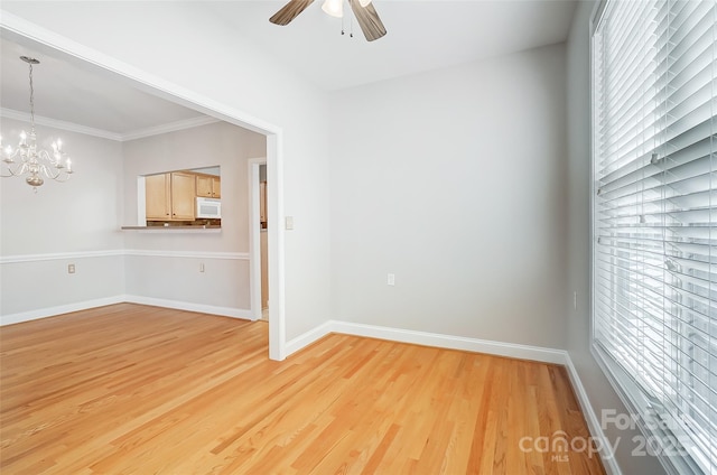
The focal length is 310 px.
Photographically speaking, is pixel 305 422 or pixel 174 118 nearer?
pixel 305 422

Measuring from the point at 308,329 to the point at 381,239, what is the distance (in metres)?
1.19

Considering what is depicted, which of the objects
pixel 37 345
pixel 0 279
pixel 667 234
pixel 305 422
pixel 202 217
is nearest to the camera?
pixel 667 234

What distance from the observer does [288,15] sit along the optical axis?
5.78 ft

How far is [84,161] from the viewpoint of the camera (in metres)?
4.58

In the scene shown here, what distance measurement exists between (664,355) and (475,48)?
2.54 meters

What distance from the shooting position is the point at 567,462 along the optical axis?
5.02ft

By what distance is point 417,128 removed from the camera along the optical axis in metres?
3.02

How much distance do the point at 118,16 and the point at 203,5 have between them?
624 millimetres

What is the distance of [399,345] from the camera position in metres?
3.05

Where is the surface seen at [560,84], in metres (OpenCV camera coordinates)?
(1.64, -1.24, 2.51)

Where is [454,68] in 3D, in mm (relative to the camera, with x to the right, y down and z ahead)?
(890, -1566, 2871)

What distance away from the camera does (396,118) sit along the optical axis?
311cm

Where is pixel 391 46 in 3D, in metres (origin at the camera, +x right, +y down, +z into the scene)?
(0.27, -1.58, 2.56)

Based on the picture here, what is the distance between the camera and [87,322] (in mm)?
3938

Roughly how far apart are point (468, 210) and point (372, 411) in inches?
73.1

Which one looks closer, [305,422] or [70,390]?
[305,422]

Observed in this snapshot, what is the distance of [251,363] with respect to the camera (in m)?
2.70

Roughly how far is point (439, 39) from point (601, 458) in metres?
2.88

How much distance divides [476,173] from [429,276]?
41.4 inches

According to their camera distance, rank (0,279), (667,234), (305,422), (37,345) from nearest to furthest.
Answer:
(667,234), (305,422), (37,345), (0,279)

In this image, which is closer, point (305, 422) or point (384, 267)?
point (305, 422)

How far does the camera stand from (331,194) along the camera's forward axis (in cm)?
346
